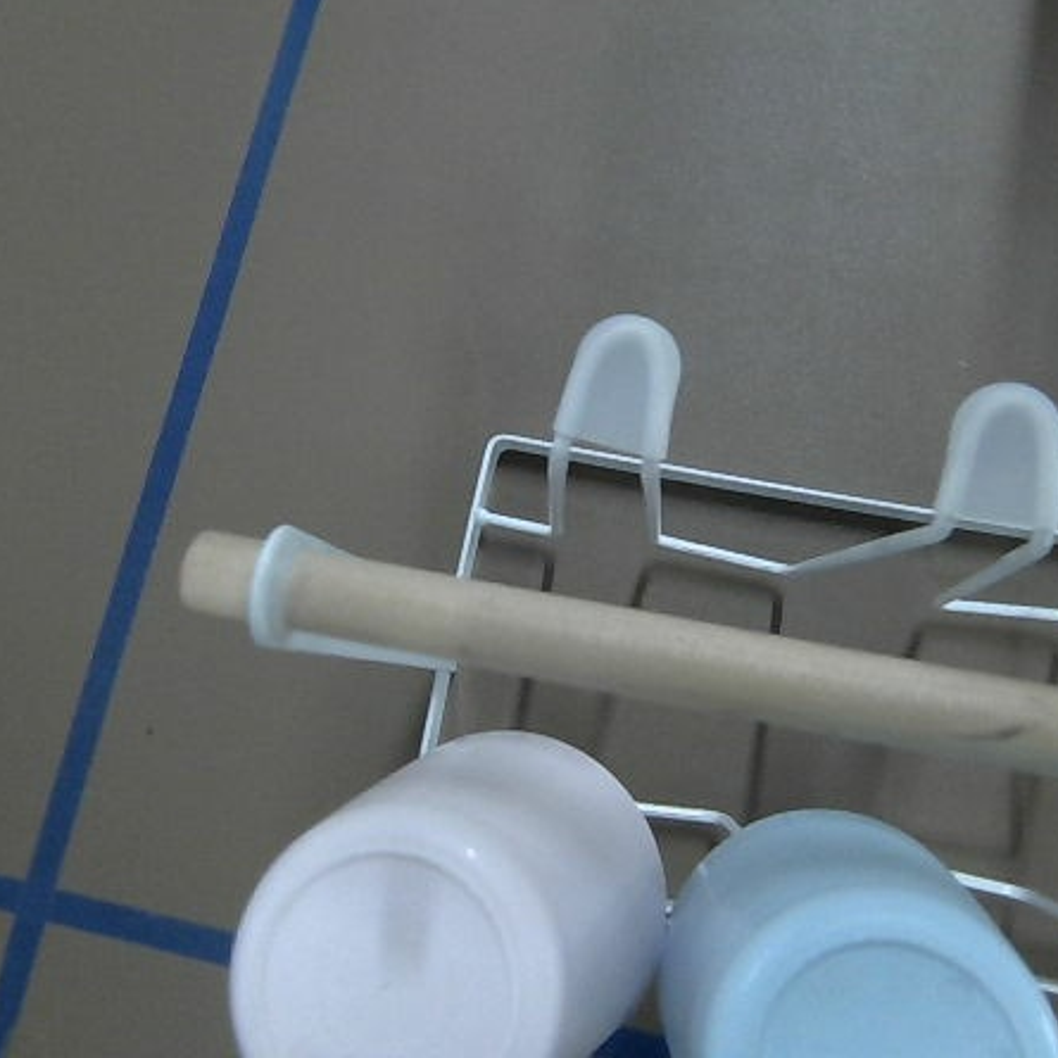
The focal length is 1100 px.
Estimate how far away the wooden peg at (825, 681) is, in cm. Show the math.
True span: about 1.3 cm
Opposite edges: (817, 731), (832, 647)
Span in pixels = sqrt((832 - 817)^2 + (731 - 647)^2) = 85 px
Depth = focal length * true span / span in pixels = 1100 * 1.3 / 85 = 16.8 cm
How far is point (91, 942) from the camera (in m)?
0.333
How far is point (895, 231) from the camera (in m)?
0.365
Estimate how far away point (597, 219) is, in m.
0.373
